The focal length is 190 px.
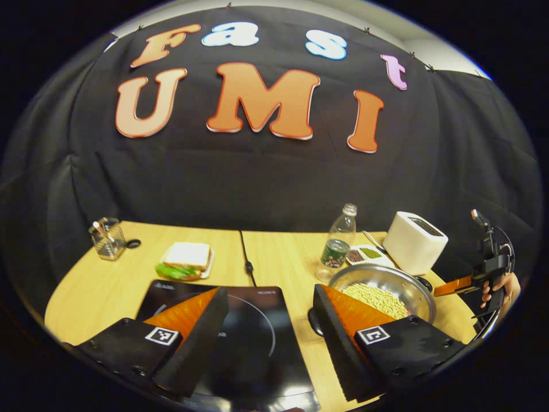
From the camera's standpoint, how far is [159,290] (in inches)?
11.24

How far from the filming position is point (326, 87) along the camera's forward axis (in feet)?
1.597

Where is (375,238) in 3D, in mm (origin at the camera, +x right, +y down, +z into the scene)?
(434, 156, 688)

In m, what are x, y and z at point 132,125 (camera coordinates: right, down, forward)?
(-0.520, -0.344, 0.459)

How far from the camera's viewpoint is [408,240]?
474mm

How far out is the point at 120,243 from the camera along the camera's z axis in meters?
0.401

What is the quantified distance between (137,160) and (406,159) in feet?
3.582

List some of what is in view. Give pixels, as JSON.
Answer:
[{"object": "induction cooktop", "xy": [243, 349]}]

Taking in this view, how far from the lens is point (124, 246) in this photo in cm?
42.2

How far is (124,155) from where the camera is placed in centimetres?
50.7

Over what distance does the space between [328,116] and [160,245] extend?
743 mm

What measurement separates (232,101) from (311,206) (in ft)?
1.644

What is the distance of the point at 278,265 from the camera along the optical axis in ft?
1.669

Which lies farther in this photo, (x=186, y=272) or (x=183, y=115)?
(x=183, y=115)

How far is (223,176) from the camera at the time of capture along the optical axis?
599 mm

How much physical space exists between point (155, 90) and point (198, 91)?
178 mm

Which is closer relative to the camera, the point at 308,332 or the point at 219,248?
the point at 308,332

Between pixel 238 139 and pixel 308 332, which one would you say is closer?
pixel 308 332
